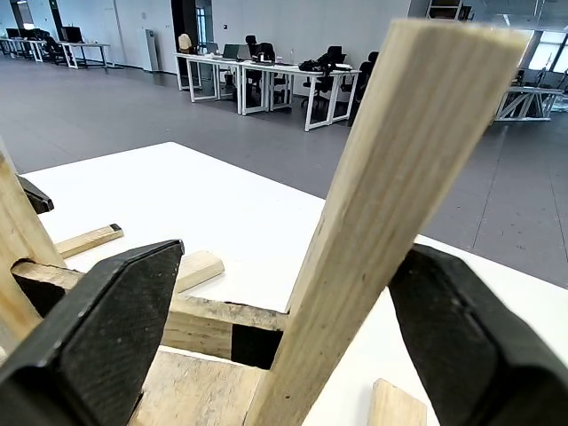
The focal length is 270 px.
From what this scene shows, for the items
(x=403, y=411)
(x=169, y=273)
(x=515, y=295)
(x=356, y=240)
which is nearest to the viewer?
(x=356, y=240)

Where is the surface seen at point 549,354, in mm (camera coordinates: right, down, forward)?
(47, 21, 46)

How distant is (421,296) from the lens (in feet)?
0.236

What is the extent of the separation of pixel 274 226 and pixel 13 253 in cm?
31.0

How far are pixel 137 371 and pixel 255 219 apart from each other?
352mm

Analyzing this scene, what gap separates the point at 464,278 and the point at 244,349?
0.242 ft

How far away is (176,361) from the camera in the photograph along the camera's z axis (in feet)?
0.676

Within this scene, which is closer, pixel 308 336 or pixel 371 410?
pixel 308 336

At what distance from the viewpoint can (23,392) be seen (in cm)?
4.4

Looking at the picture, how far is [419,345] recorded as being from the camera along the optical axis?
0.072 meters

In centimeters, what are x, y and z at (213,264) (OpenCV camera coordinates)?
(-7.6, 3.8, 30.5)

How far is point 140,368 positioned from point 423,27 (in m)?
0.098

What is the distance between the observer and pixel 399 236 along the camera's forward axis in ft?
0.214

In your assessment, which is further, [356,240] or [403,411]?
[403,411]

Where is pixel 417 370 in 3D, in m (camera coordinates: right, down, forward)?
(0.038, 0.038, 0.074)

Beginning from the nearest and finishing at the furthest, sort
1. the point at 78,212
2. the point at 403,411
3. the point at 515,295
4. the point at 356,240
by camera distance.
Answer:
the point at 356,240, the point at 403,411, the point at 515,295, the point at 78,212

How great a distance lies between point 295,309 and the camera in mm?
82

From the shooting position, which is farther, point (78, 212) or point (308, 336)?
point (78, 212)

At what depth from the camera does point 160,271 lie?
83 mm

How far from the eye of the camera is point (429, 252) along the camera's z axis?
75 mm

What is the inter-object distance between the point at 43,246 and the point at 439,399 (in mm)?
166

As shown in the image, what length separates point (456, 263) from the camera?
0.070 meters
